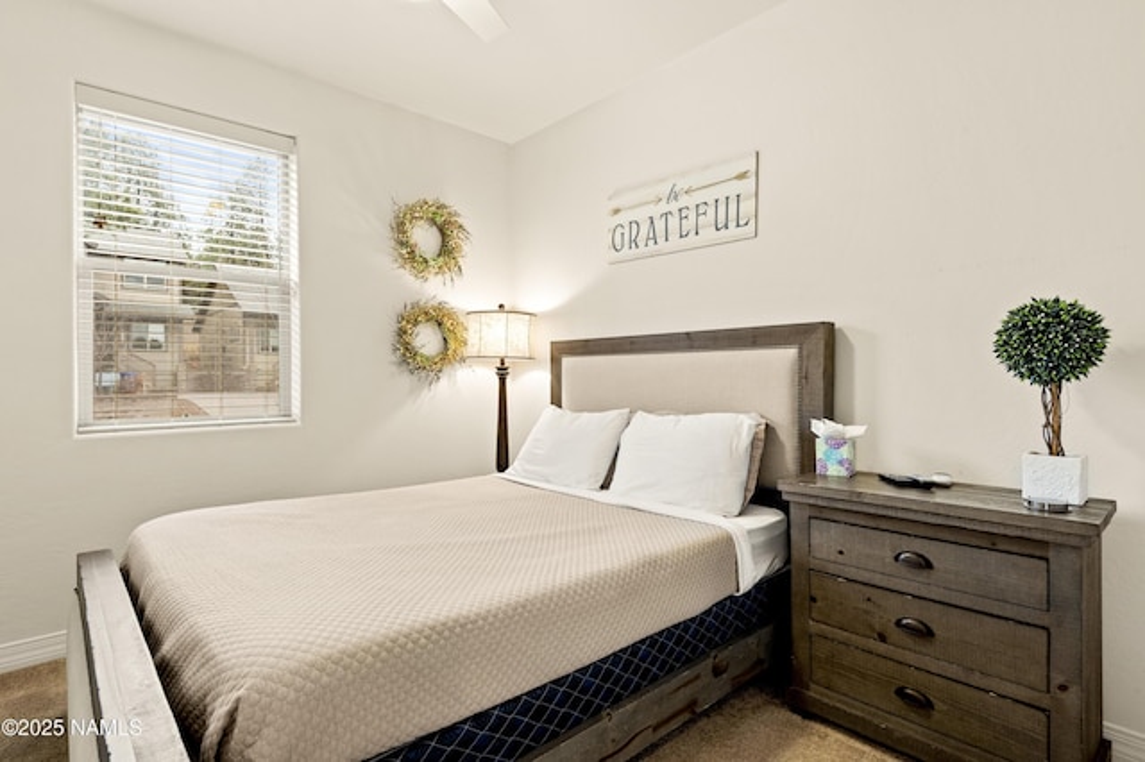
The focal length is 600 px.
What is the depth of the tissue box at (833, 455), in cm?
215.2
